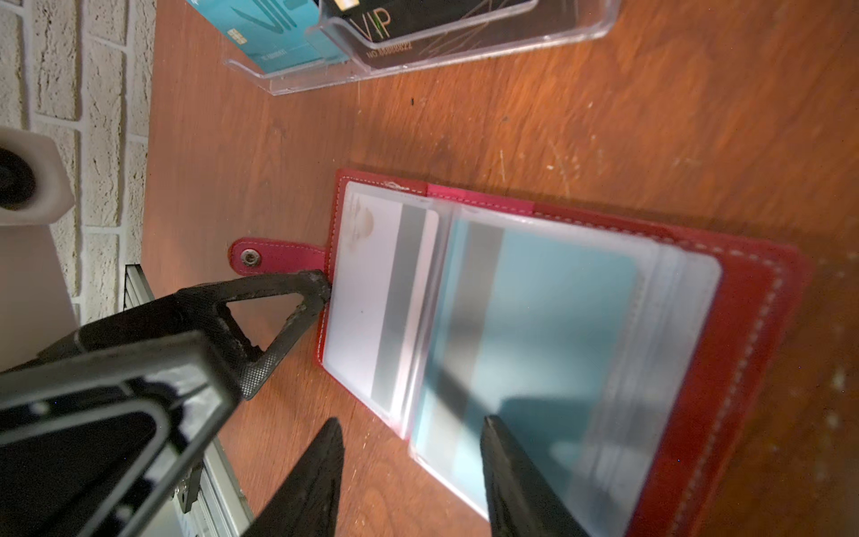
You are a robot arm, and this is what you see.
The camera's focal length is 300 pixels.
If the pale blue card at pixel <557, 316> were in the middle of the frame, which direction, right or left, would the camera turn to put the white card at pixel <358, 298> there instead?
Options: right | left
Answer:
left
From the camera's spot, on which side of the white card at pixel <358, 298> should I tell someone to look for the pale blue card at pixel <557, 316>, right or left?
Options: left | right
Answer:
right
Making a collage where they overlap and the real depth order is kept, which of the white card at pixel <358, 298> or the pale blue card at pixel <557, 316> goes in front?
Options: the pale blue card | the white card
Answer:
the pale blue card
